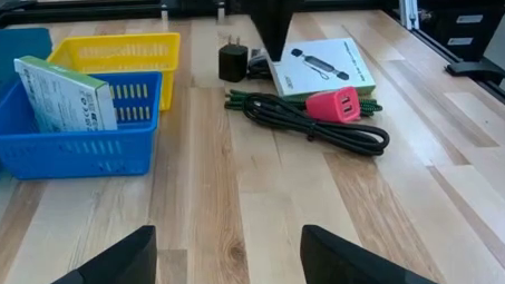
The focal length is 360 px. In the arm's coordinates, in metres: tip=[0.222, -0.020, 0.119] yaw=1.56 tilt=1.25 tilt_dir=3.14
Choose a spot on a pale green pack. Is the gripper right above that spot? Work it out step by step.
Pale green pack: at (64, 96)
Spot straight below the gripper: below the picture
Offset right in the picture ≈ -0.133 m
Offset up in the picture ≈ 0.223 m
Picture right, in the arm's axes = (cos(yaw), sin(yaw)) = (cos(1.56), sin(1.56)) = (0.011, 1.000)
Picture up, in the arm's axes = (-sin(yaw), cos(yaw)) = (-1.000, 0.011)
Move = offset right * picture right + offset up * picture up = -0.133 * (0.011, 1.000) + 0.223 * (-1.000, 0.011) = (-0.224, -0.131) m
Target = tip + move = (0.222, -0.020) + (-0.224, -0.131) = (-0.002, -0.151) m
Distance to move = sqrt((-0.224)^2 + (-0.131)^2) = 0.259 m
Lined up (within 0.02 m)? 0.259 >= 0.02, so no
